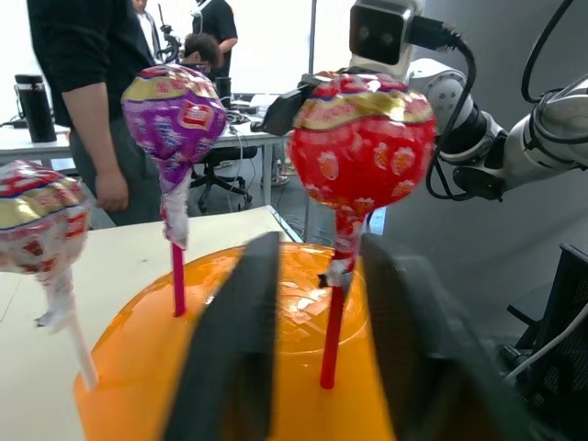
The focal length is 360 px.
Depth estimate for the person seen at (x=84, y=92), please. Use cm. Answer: The depth is 83.7 centimetres.
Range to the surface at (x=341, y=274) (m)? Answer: Close to 0.112 metres.
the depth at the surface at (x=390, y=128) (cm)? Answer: Depth: 9.2 centimetres.
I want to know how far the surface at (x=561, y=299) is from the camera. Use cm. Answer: The camera is 64.4 centimetres from the surface at (x=561, y=299).
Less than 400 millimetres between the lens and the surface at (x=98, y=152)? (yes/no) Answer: No.
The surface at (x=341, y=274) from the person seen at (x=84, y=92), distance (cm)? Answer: Estimated: 93.9 centimetres.
